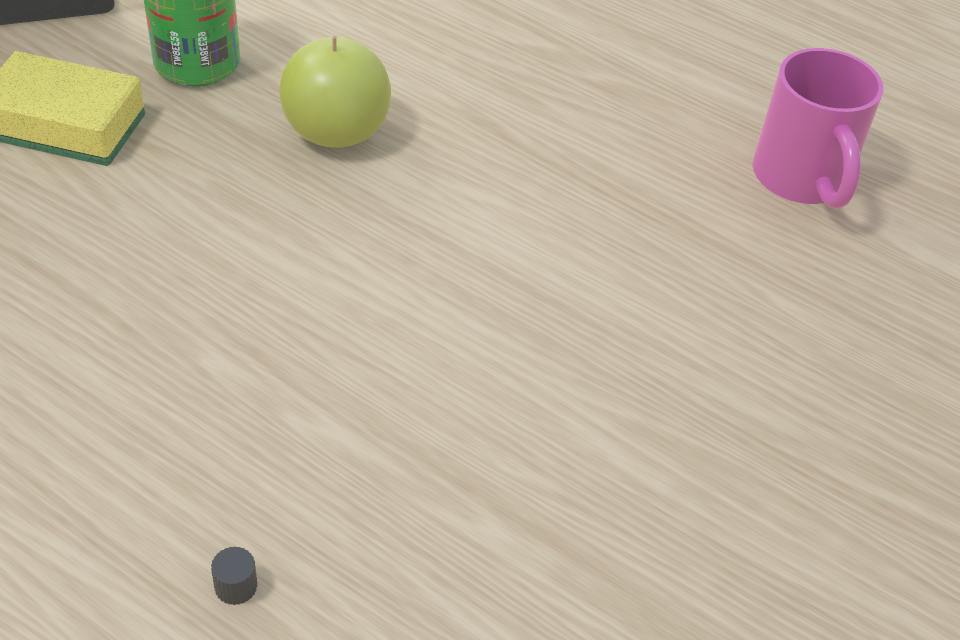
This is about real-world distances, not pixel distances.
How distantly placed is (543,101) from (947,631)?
1.466 ft

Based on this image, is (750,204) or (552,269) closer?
(552,269)

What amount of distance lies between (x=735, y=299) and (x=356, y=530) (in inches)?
11.05

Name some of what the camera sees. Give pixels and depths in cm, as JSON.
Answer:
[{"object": "mug", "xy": [814, 132], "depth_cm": 80.0}, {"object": "cap", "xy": [234, 575], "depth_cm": 60.5}]

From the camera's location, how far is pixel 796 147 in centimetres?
81.3

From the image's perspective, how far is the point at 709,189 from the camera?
84.5 cm

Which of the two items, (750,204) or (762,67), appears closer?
(750,204)

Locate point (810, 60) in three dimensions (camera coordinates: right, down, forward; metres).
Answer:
(0.216, -0.169, 0.832)

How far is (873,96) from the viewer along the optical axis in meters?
0.815

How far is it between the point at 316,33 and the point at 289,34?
20 millimetres

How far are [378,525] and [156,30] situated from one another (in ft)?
1.288

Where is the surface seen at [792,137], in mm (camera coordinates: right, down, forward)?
(199, -116, 811)

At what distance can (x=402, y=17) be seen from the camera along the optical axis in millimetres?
953

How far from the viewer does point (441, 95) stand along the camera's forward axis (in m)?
0.893

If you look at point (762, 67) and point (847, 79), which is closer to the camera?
point (847, 79)

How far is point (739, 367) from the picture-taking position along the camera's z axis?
74.1cm

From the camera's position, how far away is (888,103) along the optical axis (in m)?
0.921

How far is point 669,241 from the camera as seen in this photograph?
0.808 metres
